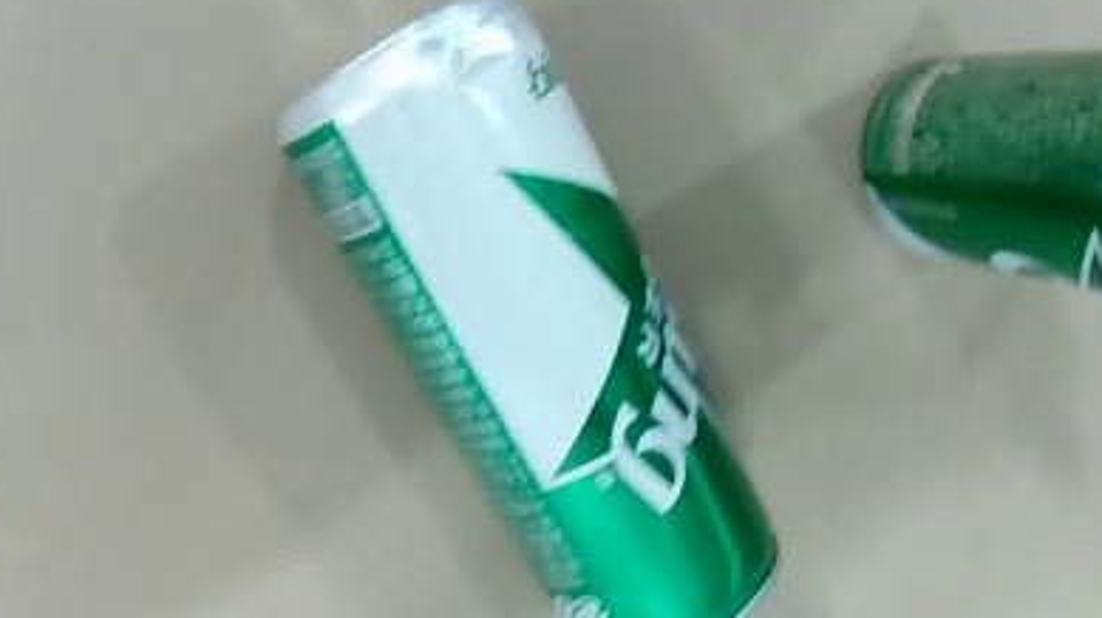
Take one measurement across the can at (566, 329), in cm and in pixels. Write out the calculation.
Real size ≈ 4.7 cm
Endpoints: (437, 402), (657, 280)
Size in the image = √((657 − 437)² + (402 − 280)²) = 252 px
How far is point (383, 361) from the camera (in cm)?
22.1
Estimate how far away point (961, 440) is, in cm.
28.1
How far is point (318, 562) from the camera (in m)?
0.226
